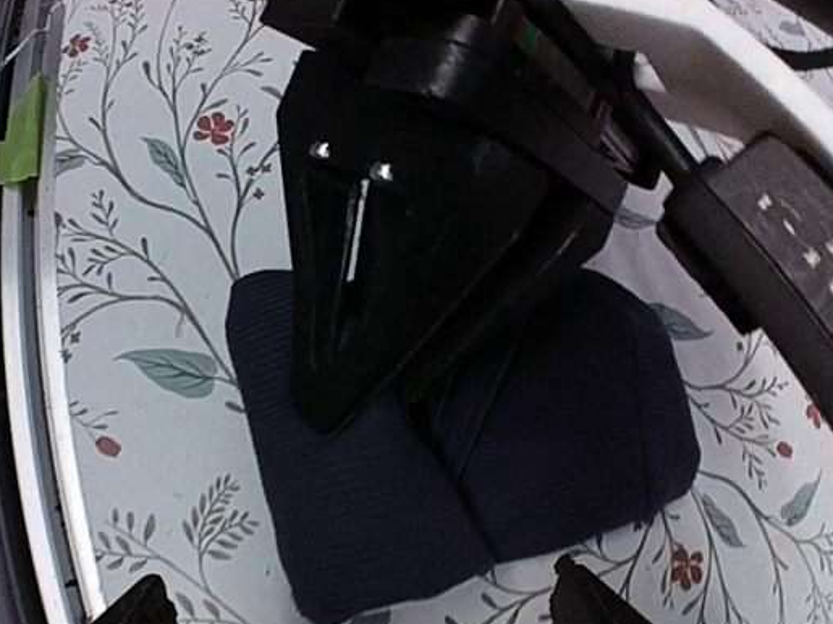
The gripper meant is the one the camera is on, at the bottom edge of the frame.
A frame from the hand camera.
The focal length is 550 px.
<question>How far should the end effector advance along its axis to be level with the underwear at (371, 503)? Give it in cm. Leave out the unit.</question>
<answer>2.6</answer>
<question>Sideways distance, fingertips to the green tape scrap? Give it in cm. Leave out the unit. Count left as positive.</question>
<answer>15.1</answer>
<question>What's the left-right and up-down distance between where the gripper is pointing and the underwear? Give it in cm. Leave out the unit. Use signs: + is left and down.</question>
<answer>-0.2, -0.1</answer>
